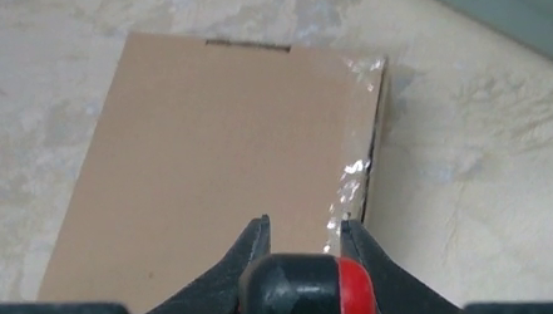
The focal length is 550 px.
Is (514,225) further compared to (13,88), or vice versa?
(13,88)

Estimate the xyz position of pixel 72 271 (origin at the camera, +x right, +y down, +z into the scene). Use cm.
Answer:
(-12.1, 6.8, 33.8)

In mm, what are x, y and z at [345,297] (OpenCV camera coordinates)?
(10, 20, 80)

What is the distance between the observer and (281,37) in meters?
0.429

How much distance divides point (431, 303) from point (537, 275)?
0.291 metres

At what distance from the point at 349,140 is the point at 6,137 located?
29.4cm

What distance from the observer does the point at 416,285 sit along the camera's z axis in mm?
92

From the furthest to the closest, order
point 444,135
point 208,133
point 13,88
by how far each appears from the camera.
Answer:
point 13,88 > point 444,135 > point 208,133

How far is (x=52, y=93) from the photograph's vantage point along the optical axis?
461 millimetres

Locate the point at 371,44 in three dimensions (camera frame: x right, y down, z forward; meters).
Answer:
(0.073, -0.086, 0.409)

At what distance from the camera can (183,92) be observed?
14.14 inches

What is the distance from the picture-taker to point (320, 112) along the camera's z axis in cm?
33.2

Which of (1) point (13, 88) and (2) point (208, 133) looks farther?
(1) point (13, 88)

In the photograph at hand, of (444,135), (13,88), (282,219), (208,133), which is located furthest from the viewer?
(13,88)

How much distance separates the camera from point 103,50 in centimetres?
46.3

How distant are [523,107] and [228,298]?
33.7cm

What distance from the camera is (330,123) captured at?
32.8 cm

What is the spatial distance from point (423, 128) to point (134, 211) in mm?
201

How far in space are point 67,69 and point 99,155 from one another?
0.466 feet

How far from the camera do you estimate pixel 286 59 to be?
34.9cm

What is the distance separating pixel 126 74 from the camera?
375 millimetres
